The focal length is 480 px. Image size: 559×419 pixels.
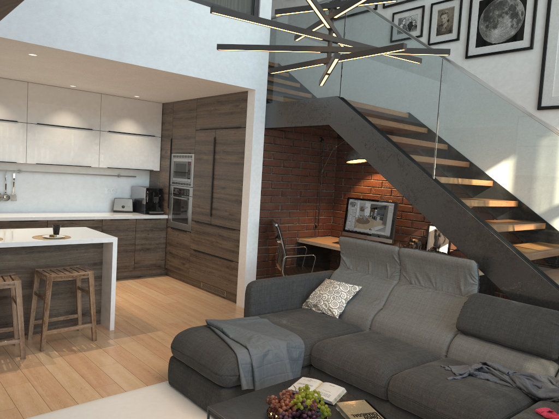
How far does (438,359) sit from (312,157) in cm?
322

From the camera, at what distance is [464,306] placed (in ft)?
10.8

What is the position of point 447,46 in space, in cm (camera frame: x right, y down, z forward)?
(174, -169, 501)

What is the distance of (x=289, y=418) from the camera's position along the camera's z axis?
2.23 m

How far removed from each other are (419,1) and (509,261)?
323cm

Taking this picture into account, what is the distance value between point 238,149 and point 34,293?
253cm

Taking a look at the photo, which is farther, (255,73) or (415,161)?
(255,73)

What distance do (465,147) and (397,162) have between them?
59 cm

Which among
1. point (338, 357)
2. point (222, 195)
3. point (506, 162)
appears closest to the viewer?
point (338, 357)

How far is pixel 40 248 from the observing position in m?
4.14

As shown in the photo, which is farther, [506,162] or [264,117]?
[264,117]

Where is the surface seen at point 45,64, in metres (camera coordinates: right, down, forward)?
(-2.19, -1.36, 4.53)

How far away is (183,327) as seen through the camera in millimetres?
4614

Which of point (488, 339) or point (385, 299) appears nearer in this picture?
point (488, 339)

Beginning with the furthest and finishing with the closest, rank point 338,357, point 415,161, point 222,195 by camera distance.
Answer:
point 222,195, point 415,161, point 338,357

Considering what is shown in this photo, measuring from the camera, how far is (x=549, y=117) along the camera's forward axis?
4.27 m

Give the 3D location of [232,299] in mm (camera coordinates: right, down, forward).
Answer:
(-540, 1040, 5606)

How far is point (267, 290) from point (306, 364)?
30.1 inches

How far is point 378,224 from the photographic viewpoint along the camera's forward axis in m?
5.46

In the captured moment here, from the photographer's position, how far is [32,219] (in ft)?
18.2

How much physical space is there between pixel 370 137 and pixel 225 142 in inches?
78.5

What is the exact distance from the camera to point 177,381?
10.6 feet

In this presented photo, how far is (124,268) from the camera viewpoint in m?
6.35
